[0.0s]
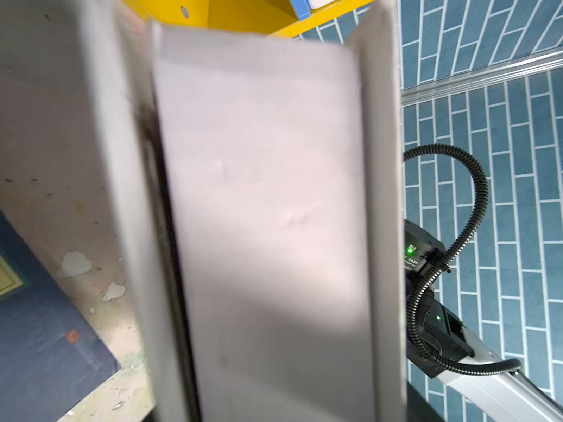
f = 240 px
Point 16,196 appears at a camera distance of 15.5 centimeters.
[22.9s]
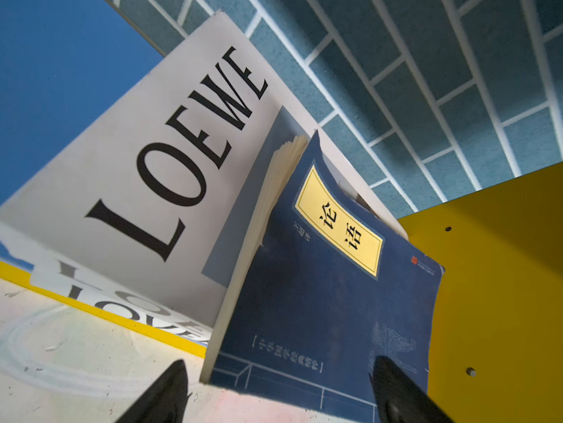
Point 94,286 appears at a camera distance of 9.9 centimeters.
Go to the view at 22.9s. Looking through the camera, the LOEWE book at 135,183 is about 10.3 centimeters away.
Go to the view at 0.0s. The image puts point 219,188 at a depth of 5.6 centimeters.
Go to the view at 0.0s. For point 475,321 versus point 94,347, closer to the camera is point 94,347.
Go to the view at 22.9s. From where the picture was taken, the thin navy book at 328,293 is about 14.8 centimeters away.
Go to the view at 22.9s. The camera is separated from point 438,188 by 34.9 centimeters.
